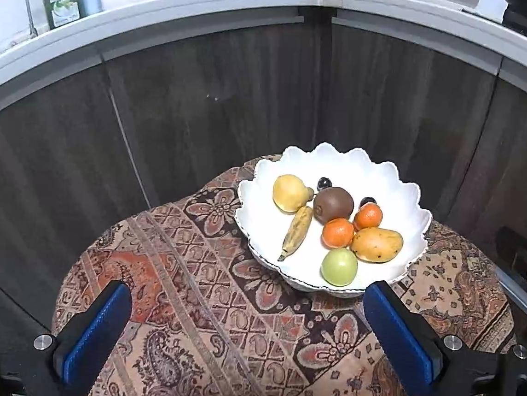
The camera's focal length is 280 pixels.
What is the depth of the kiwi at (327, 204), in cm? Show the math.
Real span ≈ 6.3 cm
Opposite edges: (313, 208), (353, 199)
Apparent span = √((353 − 313)² + (208 − 199)²) = 41 px
Depth = focal length × real span / apparent span = 280 × 6.3 / 41 = 43.0 cm
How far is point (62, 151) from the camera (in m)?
0.38
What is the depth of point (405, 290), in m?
0.34
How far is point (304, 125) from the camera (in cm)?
67.5
